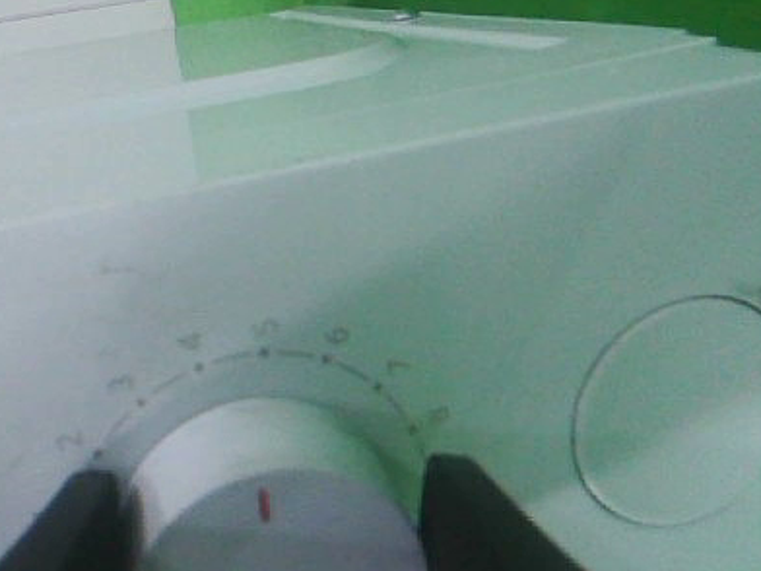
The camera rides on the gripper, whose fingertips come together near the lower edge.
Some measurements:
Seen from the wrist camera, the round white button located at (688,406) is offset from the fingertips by 6.0cm right.
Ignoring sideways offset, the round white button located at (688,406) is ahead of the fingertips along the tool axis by 1.8cm.
